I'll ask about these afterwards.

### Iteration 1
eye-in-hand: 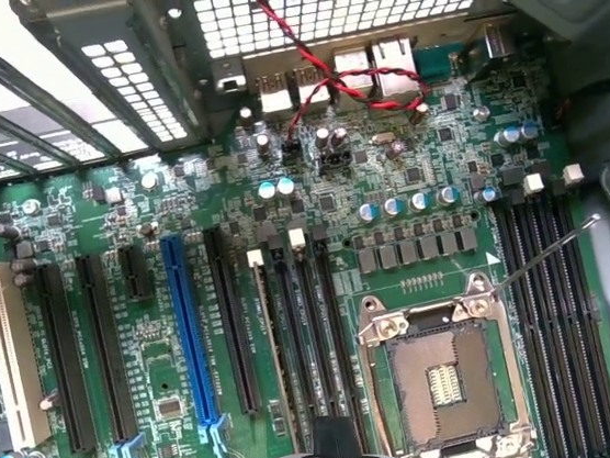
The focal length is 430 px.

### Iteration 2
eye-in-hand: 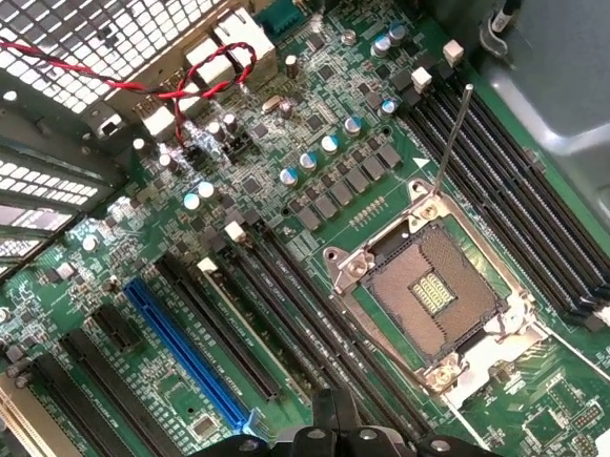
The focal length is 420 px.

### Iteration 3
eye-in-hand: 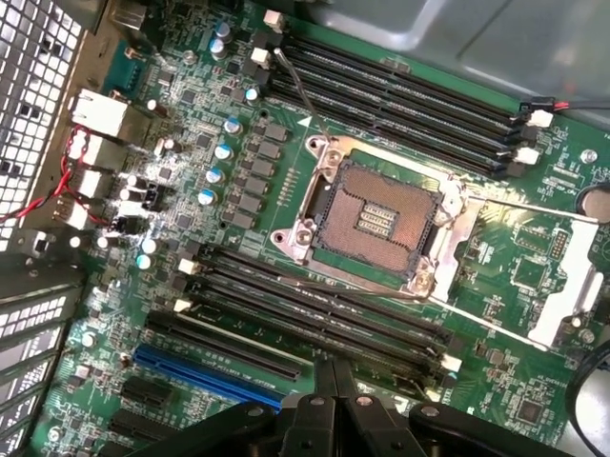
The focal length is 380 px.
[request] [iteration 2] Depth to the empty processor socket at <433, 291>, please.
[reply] 8.4 in
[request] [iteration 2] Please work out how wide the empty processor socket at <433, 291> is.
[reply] 1.9 in
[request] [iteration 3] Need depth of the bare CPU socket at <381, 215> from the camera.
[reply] 8.3 in
